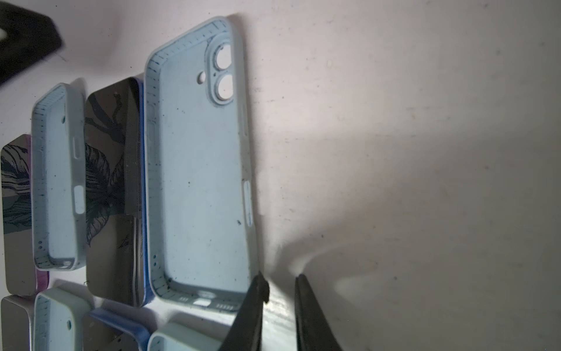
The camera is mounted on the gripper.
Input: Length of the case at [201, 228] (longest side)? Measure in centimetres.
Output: About 15.9 cm.
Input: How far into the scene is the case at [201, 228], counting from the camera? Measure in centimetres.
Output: About 12.1 cm.
